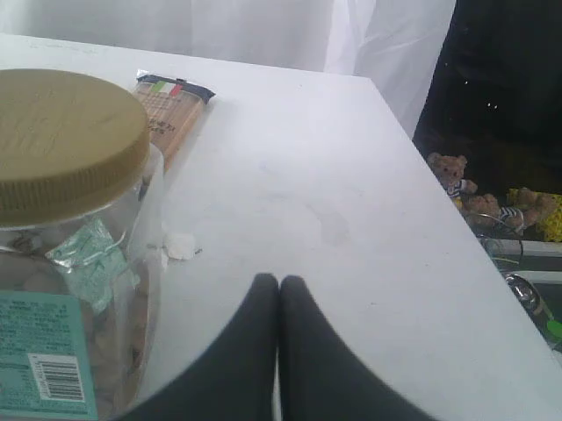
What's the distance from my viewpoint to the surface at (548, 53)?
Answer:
44.8in
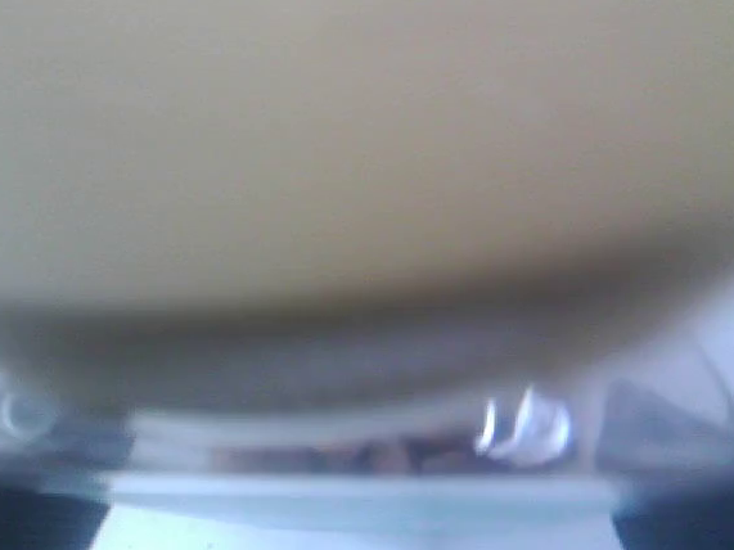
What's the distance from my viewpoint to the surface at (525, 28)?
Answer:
7.9in
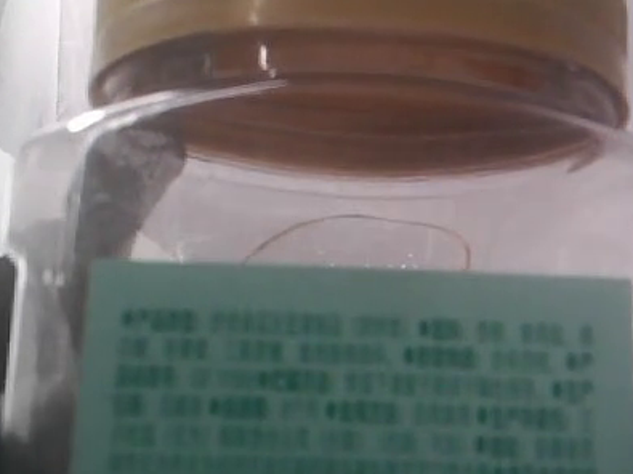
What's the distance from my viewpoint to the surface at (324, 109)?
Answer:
3.5in
